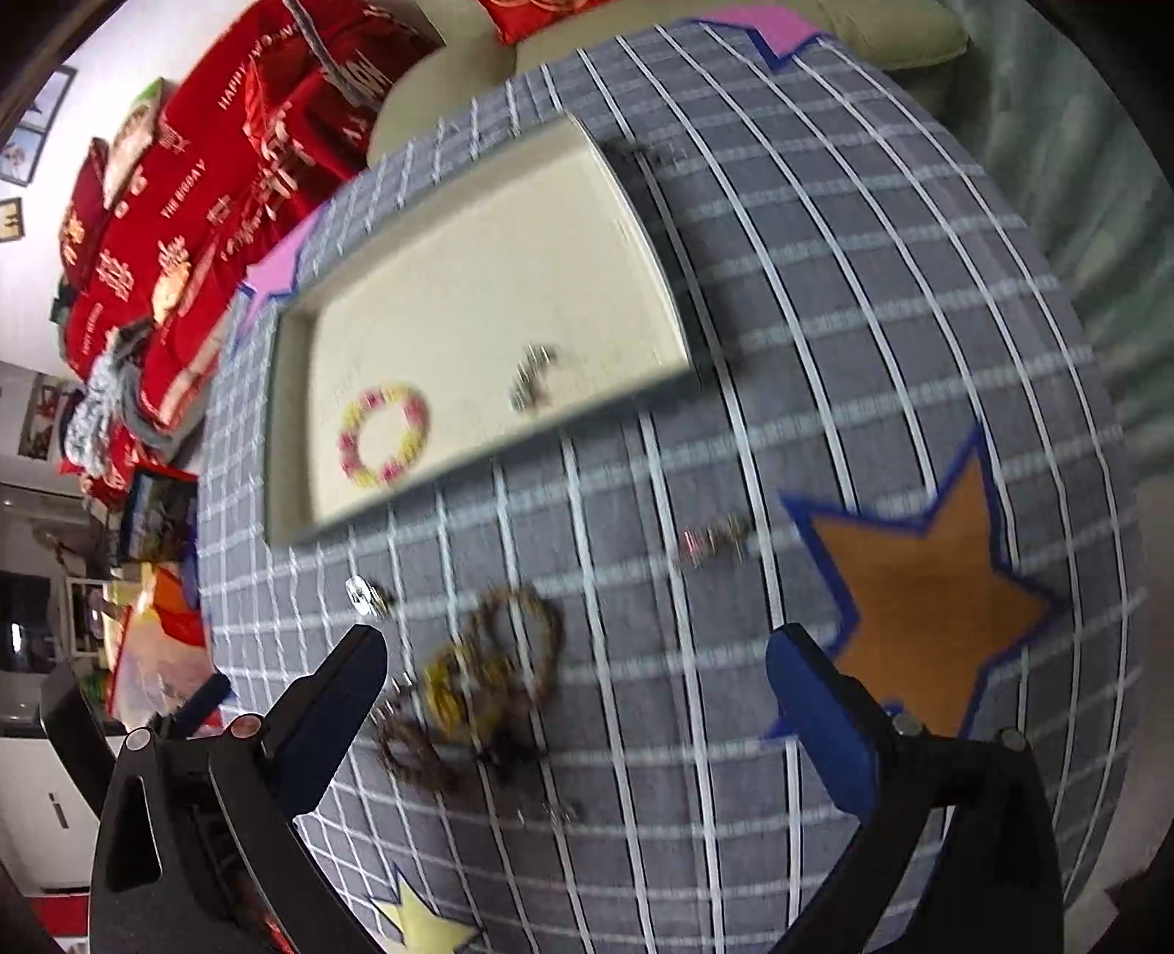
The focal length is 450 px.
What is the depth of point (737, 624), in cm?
17.2
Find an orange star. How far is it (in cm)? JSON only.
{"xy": [927, 594], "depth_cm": 14.1}
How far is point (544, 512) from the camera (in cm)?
21.3
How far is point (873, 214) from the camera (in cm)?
16.3
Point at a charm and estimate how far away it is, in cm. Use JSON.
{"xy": [698, 544], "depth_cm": 18.2}
